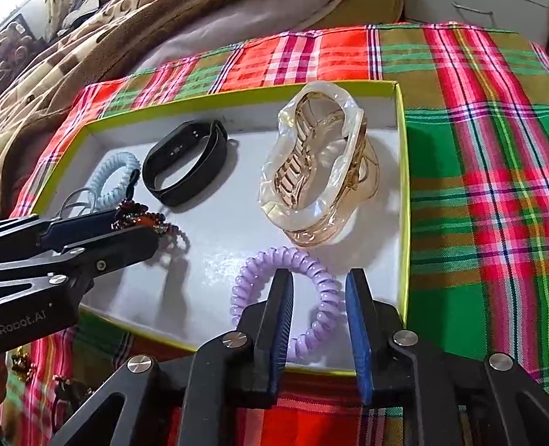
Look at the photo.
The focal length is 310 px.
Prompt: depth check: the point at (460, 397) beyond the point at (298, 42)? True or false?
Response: false

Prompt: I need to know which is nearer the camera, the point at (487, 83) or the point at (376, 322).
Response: the point at (376, 322)

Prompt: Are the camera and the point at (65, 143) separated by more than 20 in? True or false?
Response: false

